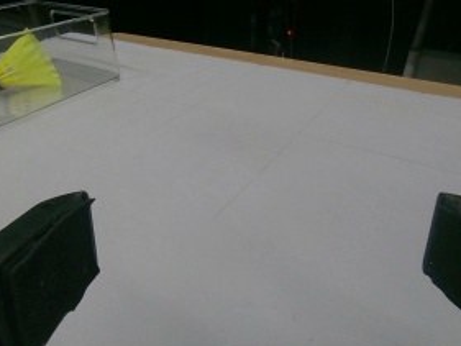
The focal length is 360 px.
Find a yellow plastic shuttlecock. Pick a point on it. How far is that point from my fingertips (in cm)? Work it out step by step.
Where the fingertips would meet: pixel (258, 217), depth ≈ 11.2 cm
Yellow plastic shuttlecock: pixel (25, 69), depth ≈ 34.0 cm
Forward = object depth − fingertip depth = 34.0 − 11.2 = 22.8 cm
Right of the fingertips ≈ -20.6 cm
Down from the fingertips ≈ -12.8 cm
Distance = √(forward² + right² + down²) = √(22.8² + (-20.6)² + (-12.8)²) = 33.3 cm
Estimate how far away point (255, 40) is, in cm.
172.3
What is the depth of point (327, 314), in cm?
17.6
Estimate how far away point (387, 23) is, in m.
1.422
